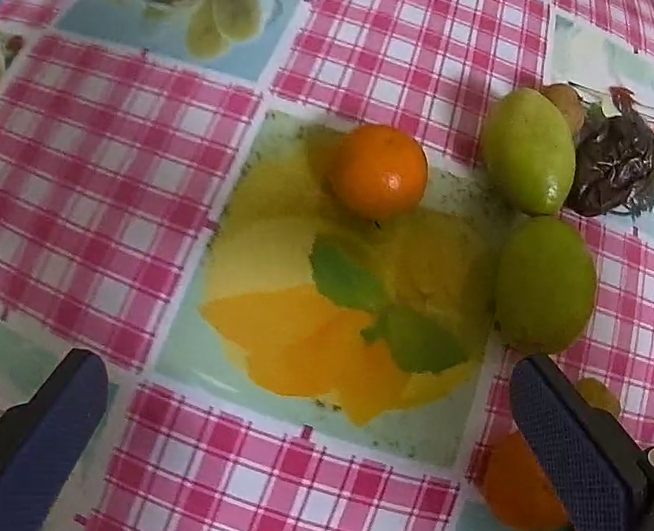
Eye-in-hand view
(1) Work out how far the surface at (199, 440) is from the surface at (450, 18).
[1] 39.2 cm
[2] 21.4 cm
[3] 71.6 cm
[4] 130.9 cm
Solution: 2
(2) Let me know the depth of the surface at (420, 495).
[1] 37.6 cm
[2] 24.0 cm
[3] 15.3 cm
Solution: 3
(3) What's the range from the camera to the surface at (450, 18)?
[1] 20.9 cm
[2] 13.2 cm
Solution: 1
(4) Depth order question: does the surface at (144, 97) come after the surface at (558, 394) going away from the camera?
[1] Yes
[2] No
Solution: 1
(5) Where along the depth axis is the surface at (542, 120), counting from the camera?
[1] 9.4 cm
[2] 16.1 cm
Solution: 2
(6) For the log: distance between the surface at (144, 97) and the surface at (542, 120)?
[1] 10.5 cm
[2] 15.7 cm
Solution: 2
